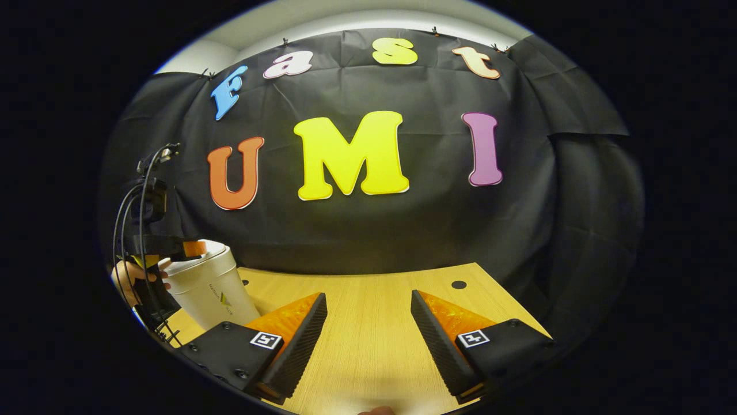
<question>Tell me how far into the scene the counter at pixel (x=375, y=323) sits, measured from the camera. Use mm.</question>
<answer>~412mm.</answer>
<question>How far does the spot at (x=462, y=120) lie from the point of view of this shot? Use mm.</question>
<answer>~524mm.</answer>
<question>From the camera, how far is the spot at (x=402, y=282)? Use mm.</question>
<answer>~625mm.</answer>
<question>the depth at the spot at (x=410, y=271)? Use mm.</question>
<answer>~697mm.</answer>
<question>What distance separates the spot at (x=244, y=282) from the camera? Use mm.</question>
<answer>~602mm.</answer>
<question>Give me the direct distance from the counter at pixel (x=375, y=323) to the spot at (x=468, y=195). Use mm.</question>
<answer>~557mm.</answer>
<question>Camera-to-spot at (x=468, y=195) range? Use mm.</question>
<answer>~583mm.</answer>
